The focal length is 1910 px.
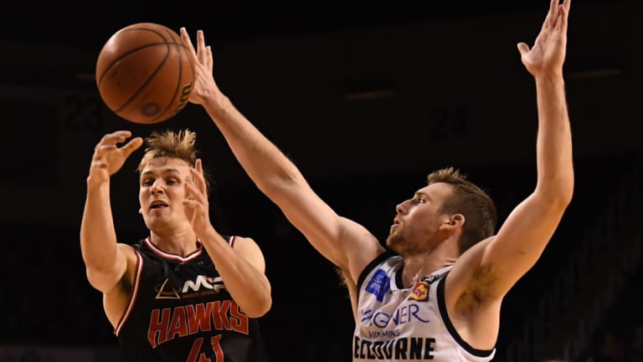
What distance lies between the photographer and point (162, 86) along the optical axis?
24.3 ft

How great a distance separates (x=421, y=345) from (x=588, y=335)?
46.2 ft

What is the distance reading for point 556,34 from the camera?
21.5ft

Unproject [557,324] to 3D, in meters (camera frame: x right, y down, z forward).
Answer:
(2.69, 1.64, 21.74)

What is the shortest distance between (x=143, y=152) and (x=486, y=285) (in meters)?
17.8

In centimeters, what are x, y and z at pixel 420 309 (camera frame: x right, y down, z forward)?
(35, 46, 680)

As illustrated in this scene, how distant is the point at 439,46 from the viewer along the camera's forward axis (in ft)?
84.2

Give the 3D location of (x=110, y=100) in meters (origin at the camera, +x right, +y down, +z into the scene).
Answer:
(-0.83, -0.32, 7.49)

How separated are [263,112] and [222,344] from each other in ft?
63.6

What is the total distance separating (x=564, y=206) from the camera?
21.3 ft

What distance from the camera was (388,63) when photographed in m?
26.1

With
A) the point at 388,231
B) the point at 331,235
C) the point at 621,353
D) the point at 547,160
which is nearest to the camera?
the point at 547,160

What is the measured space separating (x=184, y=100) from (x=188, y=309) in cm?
102

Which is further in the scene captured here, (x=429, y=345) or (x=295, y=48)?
(x=295, y=48)

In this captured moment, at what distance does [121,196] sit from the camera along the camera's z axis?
85.6 ft

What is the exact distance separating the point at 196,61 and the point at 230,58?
1990 cm

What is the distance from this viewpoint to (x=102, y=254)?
7.59m

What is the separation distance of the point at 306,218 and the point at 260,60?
19999mm

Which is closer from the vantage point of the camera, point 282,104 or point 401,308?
point 401,308

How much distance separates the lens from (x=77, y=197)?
25923 mm

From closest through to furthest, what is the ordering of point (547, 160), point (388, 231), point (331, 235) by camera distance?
point (547, 160), point (331, 235), point (388, 231)

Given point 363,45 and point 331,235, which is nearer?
point 331,235

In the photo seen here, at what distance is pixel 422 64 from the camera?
2585 cm
